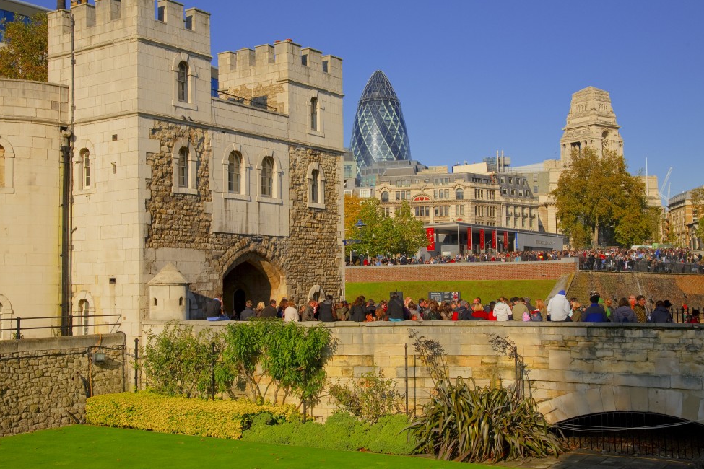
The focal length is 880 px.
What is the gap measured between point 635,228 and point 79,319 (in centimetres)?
6244

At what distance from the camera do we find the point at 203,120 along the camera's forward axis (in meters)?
27.8

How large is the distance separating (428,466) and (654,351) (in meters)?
5.46

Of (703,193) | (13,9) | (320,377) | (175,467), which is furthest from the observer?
(13,9)

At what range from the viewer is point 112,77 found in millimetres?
26111

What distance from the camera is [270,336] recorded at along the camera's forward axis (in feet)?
75.2

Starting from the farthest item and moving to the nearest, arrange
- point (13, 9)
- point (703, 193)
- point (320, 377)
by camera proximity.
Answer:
1. point (13, 9)
2. point (703, 193)
3. point (320, 377)

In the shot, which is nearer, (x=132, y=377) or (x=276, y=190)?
(x=132, y=377)

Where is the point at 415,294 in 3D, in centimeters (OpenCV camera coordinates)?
(407, 381, 5619)

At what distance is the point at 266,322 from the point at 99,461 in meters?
5.66

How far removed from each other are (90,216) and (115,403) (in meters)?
5.90

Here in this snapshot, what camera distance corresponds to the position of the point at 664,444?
65.1 ft

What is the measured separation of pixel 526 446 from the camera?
19.1m

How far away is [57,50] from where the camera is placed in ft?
89.7

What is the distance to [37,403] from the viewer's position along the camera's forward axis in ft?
75.8

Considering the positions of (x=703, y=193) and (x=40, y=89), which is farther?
(x=703, y=193)

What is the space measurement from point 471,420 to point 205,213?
12103 mm

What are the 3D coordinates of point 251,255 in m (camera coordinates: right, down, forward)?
(-3.41, 0.70, 29.75)

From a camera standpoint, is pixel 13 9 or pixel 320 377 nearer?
pixel 320 377

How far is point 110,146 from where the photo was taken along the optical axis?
1021 inches

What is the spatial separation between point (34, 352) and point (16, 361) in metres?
0.58

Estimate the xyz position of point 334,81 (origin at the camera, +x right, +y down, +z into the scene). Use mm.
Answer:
(-665, -5888, 33637)

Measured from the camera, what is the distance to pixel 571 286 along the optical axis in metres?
50.6
